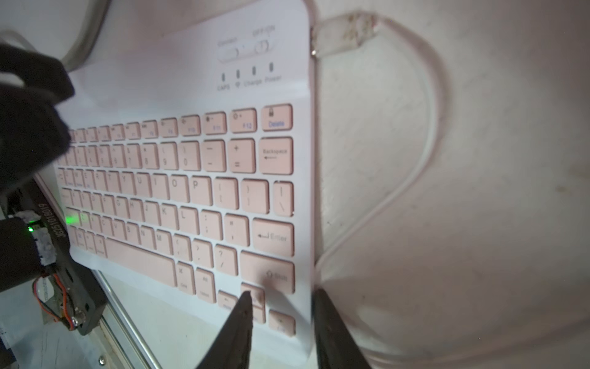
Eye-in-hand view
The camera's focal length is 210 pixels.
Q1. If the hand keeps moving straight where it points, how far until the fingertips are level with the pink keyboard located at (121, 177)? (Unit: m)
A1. Approximately 0.067 m

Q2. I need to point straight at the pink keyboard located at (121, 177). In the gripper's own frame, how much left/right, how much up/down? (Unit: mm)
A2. 115 mm left, 27 mm up

